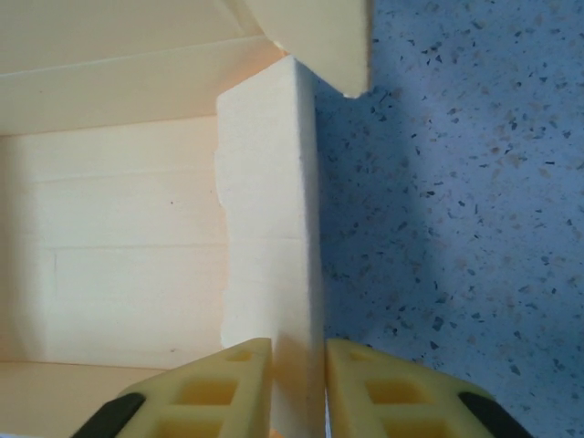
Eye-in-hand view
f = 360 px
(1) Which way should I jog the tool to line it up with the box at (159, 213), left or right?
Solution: left
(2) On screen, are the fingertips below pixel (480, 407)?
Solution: no
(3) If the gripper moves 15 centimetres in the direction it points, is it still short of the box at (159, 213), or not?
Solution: no
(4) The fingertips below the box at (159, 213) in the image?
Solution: yes
